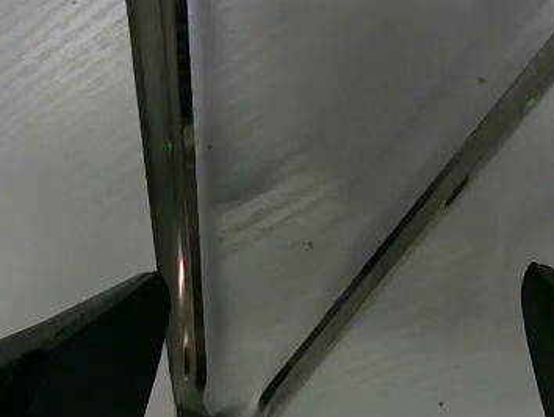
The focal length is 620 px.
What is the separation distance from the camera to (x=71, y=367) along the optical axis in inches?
4.22

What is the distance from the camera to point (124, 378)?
0.128m

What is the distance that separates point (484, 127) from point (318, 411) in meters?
0.109

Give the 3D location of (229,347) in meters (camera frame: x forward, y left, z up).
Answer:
(0.197, 0.014, -0.043)

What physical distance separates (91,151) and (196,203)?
3.1cm

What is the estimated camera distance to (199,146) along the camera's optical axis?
167 mm

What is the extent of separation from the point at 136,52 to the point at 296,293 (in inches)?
3.10

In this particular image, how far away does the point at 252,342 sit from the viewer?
194mm

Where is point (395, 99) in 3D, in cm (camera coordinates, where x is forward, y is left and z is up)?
(15.1, -2.9, 2.7)

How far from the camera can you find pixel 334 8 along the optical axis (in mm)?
144

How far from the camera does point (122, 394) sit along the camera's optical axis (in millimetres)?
127

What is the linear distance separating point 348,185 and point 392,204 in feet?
0.042

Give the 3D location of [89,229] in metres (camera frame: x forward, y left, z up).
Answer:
(0.186, 0.053, -0.006)

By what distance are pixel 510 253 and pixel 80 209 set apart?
121 mm

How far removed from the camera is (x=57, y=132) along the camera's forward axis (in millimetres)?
173

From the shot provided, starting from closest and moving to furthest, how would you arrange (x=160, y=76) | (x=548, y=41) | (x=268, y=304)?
1. (x=548, y=41)
2. (x=160, y=76)
3. (x=268, y=304)

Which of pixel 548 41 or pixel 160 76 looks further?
pixel 160 76

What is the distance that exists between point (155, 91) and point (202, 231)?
0.041 meters

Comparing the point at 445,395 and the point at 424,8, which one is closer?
the point at 424,8

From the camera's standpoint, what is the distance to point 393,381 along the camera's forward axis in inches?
7.53

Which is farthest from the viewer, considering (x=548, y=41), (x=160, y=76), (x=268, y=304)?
(x=268, y=304)

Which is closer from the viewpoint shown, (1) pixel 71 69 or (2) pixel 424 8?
(2) pixel 424 8

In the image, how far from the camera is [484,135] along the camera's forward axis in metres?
0.150
